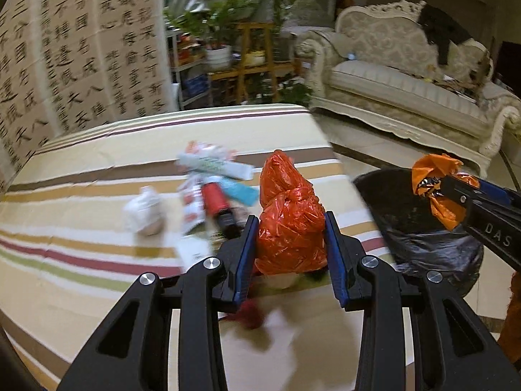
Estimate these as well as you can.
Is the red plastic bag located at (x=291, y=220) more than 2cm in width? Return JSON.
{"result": true}
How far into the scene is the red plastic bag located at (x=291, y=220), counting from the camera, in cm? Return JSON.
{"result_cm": 10.9}
